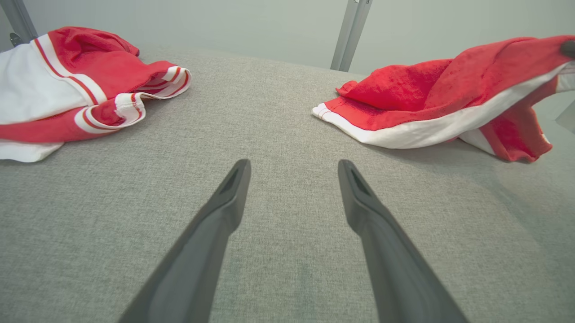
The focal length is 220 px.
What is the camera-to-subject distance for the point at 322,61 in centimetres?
72.8

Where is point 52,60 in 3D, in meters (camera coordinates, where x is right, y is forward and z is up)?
(-0.252, 0.217, 0.101)

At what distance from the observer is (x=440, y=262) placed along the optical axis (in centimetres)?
15.7

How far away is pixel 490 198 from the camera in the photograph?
20.9 cm

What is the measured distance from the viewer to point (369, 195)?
86 millimetres

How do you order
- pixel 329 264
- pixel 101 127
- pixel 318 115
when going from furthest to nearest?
pixel 318 115, pixel 101 127, pixel 329 264

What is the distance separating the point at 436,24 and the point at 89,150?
87.8 cm

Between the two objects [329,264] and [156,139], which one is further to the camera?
[156,139]

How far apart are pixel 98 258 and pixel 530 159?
0.448m

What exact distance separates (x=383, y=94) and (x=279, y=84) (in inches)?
5.44

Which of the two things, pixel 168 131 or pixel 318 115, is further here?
pixel 318 115

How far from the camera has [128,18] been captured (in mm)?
587

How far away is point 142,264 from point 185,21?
2.252 feet

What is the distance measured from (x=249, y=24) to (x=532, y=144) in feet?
2.199

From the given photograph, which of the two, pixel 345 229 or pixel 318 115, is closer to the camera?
pixel 345 229

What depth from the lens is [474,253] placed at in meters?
0.166

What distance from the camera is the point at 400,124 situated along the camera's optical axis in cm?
22.1

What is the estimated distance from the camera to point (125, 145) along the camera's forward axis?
18.3cm

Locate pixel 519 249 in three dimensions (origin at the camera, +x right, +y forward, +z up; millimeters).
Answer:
(195, 174, -80)

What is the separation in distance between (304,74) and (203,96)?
17.4cm

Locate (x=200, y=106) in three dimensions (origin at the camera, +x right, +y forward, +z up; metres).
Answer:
(-0.095, 0.237, 0.052)

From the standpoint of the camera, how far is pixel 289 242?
15.1cm

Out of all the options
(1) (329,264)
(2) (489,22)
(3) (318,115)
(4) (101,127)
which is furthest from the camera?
(2) (489,22)
